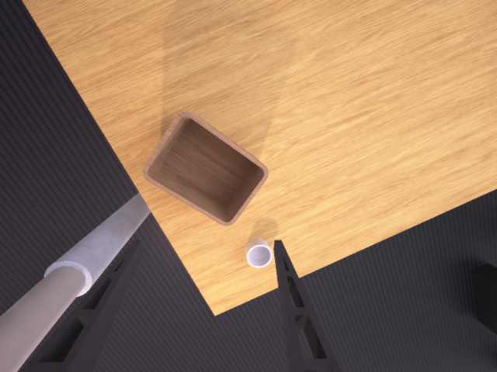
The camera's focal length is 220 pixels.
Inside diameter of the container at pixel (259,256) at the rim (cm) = 5.0 centimeters
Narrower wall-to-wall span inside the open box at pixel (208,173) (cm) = 11.1 centimeters
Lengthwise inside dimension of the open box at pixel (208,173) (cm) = 15.5 centimeters
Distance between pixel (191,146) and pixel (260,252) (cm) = 28.5 centimeters
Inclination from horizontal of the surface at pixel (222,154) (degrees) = 0°
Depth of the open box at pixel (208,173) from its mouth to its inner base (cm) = 10.2 centimeters
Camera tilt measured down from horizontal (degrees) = 73°
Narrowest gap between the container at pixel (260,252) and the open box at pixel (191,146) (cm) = 10.3 centimeters
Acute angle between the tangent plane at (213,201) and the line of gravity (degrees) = 0°
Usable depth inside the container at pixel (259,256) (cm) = 2.5 centimeters
